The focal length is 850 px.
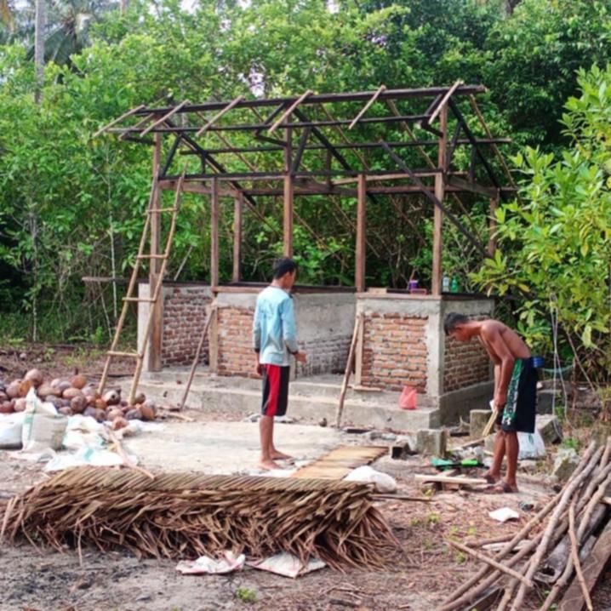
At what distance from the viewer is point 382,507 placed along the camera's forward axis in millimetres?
5973

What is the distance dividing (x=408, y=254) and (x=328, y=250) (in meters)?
1.65

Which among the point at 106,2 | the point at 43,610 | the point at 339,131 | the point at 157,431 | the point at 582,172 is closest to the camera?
the point at 43,610

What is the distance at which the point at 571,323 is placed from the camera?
27.5 feet

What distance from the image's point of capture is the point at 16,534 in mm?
5188

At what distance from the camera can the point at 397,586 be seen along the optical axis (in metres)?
4.60

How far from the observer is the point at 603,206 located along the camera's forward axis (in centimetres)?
699

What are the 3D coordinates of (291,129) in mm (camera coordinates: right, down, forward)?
(-173, -2165, 10422)

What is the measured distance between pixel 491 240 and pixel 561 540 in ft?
22.8

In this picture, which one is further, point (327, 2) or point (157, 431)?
point (327, 2)

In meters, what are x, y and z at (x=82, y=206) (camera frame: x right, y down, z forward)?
(-3.86, -1.72, 14.68)

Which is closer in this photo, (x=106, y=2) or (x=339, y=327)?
(x=339, y=327)

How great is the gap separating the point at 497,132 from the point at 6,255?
29.9 feet

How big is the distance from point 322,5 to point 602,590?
1344 cm

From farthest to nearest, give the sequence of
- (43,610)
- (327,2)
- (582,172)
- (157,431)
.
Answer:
(327,2) → (157,431) → (582,172) → (43,610)

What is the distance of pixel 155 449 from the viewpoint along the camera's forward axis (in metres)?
8.09

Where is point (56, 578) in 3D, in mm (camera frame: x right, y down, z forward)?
(-1364, 1495, 4637)

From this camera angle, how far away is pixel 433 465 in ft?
23.3

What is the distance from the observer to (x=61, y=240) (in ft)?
51.9

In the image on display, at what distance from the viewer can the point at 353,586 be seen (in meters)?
4.55

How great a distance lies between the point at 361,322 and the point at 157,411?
264cm

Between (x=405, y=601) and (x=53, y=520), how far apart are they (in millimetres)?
2184

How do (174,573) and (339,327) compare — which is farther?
(339,327)
